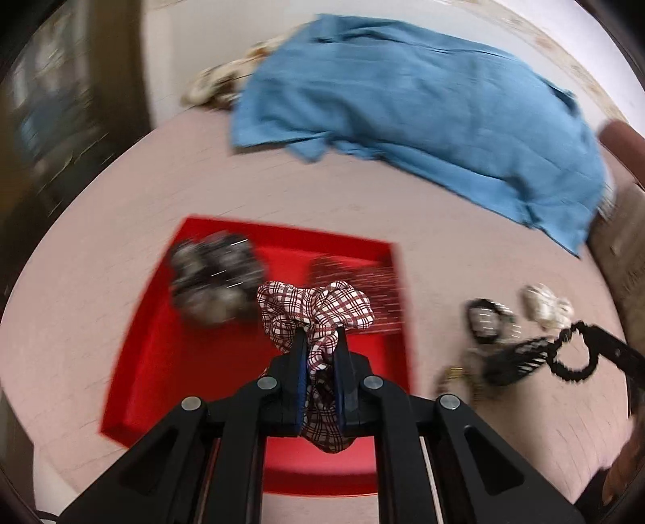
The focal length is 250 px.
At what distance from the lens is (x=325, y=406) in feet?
0.31

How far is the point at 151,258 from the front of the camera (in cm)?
24.9

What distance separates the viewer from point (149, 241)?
10.40 inches

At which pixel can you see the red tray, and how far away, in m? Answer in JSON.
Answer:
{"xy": [161, 355], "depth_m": 0.181}

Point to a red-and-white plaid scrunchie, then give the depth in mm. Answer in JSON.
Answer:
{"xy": [315, 310], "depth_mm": 114}

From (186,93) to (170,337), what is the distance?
75.6 centimetres

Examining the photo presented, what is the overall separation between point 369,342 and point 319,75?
1.732 ft

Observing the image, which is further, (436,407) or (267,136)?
(267,136)

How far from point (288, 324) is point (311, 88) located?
480 mm

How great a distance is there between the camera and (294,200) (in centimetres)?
34.1

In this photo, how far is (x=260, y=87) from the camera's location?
42.2cm

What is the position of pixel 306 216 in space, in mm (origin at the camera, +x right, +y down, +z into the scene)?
(-18, -71, 322)

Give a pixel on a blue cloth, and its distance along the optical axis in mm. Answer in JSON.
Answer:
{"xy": [423, 109], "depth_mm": 379}

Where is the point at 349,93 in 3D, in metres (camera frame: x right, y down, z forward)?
(0.056, -0.343, 0.389)

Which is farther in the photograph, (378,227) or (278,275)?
(378,227)

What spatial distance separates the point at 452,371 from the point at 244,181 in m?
0.38

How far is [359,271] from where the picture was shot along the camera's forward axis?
0.23 meters

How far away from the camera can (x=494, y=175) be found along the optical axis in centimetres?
42.5

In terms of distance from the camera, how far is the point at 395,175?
434 millimetres

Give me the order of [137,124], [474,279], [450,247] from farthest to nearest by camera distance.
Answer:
[137,124] > [450,247] > [474,279]
